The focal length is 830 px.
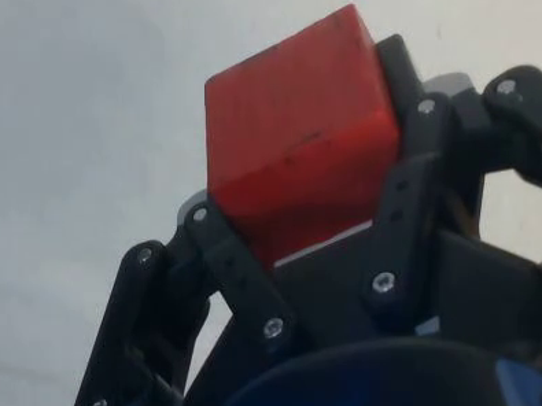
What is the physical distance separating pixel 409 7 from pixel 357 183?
280mm

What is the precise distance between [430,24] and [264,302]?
1.067 feet

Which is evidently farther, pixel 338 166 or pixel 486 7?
pixel 486 7

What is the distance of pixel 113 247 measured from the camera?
1.814 feet

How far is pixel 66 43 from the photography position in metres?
0.445

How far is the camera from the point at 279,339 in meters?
0.137

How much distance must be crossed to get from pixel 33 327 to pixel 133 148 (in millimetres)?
194

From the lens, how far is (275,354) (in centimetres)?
13.7

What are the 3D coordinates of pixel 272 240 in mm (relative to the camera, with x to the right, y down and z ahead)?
(0, 9, 188)

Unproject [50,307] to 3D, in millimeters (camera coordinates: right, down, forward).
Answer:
(-160, 76, 594)

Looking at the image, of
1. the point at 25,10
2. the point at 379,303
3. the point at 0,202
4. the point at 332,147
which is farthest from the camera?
the point at 0,202

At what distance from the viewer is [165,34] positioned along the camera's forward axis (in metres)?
0.442

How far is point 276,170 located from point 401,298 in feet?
0.174

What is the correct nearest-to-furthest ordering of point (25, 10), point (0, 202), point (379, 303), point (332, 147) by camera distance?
point (379, 303)
point (332, 147)
point (25, 10)
point (0, 202)

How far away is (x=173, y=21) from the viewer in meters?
0.438

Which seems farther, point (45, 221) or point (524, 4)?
point (45, 221)

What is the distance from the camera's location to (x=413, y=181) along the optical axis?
153 millimetres

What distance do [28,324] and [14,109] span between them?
7.84 inches

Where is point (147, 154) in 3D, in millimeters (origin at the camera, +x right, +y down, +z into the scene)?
(-74, -29, 498)

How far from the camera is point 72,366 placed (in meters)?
0.643

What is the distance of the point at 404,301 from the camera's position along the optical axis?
5.20 inches

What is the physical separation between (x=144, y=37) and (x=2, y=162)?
129 mm

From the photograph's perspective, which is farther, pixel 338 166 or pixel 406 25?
pixel 406 25
